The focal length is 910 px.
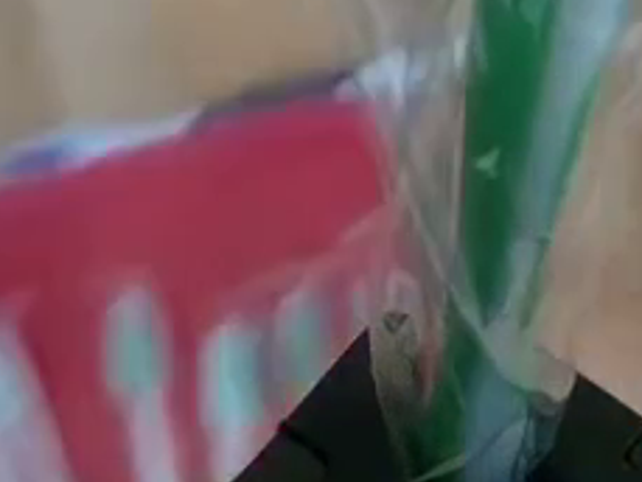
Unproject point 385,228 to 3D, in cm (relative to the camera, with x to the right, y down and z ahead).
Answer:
(1.8, -0.4, 25.5)

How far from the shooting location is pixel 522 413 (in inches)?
3.07

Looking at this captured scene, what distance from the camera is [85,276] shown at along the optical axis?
11.09 inches

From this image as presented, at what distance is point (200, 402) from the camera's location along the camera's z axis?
27.6 cm

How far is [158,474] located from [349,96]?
12.9 centimetres

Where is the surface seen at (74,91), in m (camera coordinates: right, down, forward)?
(-0.078, -0.048, 0.293)

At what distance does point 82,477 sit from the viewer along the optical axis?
292 millimetres

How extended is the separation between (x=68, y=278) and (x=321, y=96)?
9.5cm

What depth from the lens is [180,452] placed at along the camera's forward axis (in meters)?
0.281

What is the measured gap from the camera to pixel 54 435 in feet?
0.957

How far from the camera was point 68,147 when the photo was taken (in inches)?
11.31

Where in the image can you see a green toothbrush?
[522, 46]

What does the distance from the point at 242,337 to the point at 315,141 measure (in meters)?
0.061

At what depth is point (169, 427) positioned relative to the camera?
28.1 centimetres
